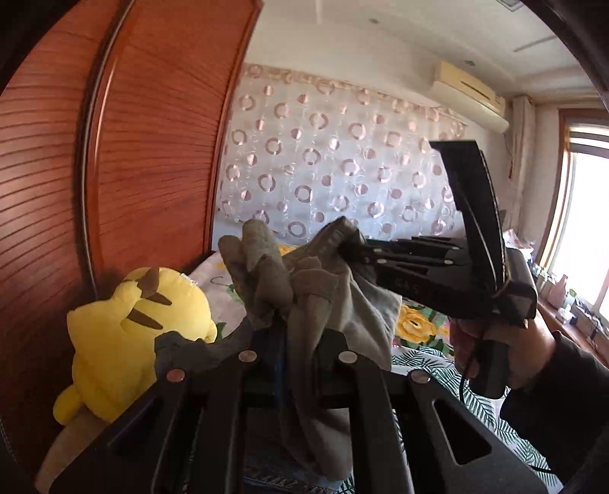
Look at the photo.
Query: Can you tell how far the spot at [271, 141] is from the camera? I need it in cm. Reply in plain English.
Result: The range from the camera to the spot at [271, 141] is 174.0 cm.
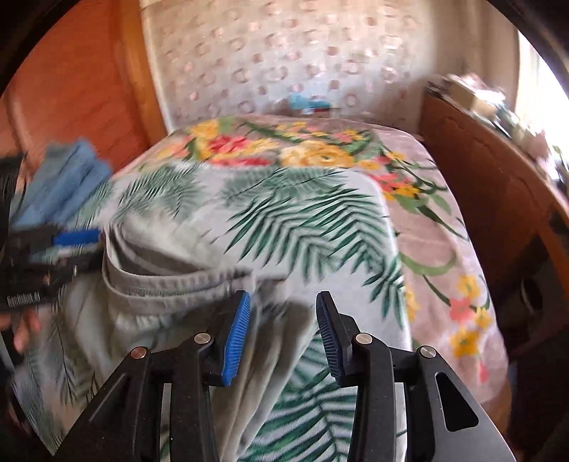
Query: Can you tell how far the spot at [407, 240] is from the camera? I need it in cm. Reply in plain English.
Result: The range from the camera to the spot at [407, 240] is 53.1 cm.
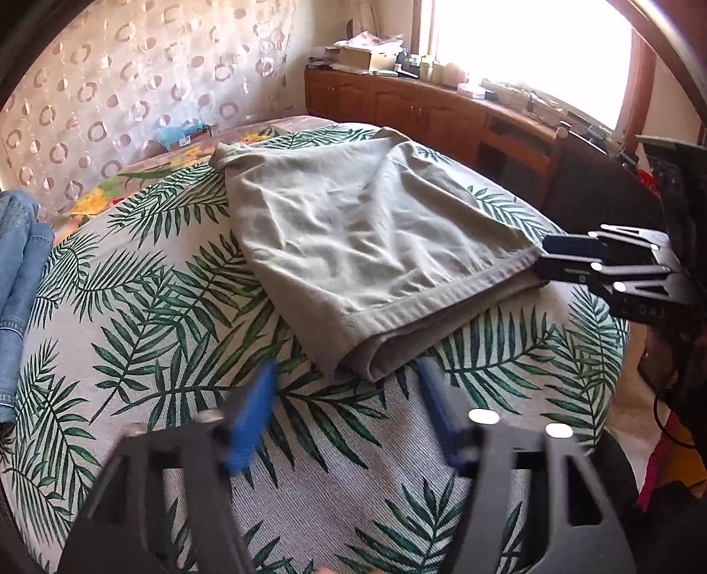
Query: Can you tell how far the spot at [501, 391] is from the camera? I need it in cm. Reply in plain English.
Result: The range from the camera to the spot at [501, 391] is 12.3 cm.
